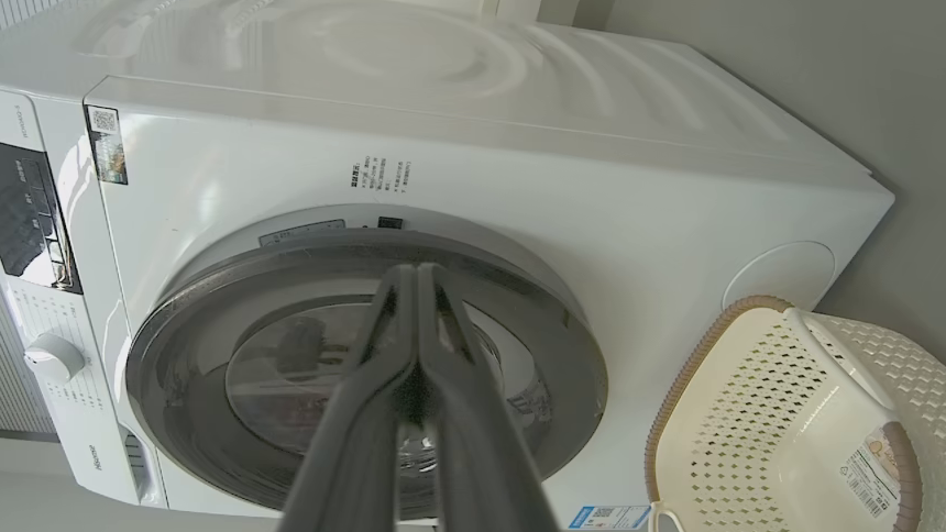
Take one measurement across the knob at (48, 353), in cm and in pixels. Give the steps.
Physical size ≈ 5.4 cm
Edge pixels: (34, 339), (71, 376)
Size in pixels = √((71 - 34)² + (376 - 339)²) = 52 px
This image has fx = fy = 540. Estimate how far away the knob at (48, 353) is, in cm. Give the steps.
Depth = focal length × physical size / size in pixels = 540 × 5.4 / 52 = 56.1 cm
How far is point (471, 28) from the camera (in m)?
0.760
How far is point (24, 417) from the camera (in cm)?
202.5
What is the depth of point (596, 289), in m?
0.520
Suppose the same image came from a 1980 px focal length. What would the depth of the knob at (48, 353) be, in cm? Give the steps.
Depth = focal length × physical size / size in pixels = 1980 × 5.4 / 52 = 205.6 cm
